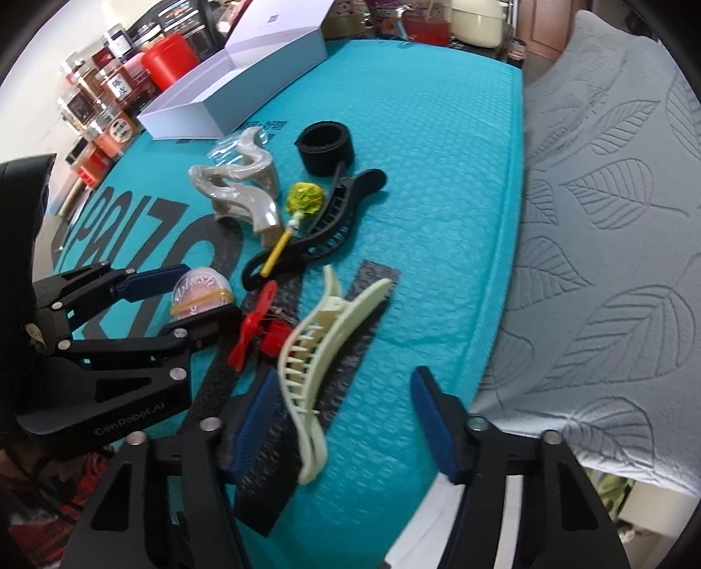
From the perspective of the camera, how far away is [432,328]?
13.5cm

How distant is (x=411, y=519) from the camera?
0.317 ft

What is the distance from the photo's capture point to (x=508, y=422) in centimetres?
20.8

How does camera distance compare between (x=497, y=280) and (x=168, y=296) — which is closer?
(x=497, y=280)

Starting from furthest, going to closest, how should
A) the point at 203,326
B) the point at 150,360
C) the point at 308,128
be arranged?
the point at 308,128 > the point at 203,326 > the point at 150,360

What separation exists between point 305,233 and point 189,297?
82 millimetres

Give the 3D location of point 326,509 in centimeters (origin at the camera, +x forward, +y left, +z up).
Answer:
(10.6, 0.9, -10.7)

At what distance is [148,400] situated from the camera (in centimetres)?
7.6

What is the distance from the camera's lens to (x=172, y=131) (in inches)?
10.45

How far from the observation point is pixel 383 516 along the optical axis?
0.327 ft

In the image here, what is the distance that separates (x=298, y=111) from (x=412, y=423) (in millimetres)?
296

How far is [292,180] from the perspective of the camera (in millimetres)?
194

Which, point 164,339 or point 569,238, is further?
point 569,238

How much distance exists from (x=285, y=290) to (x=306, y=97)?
9.39 inches

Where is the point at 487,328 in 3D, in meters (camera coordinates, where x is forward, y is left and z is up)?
(0.126, -0.074, -0.015)

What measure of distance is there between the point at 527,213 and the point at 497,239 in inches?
8.65

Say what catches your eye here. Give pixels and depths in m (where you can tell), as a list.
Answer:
- grey leaf-patterned cushion [614, 174]
- compact [200, 294]: 0.148 m

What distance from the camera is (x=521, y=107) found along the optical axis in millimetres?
174
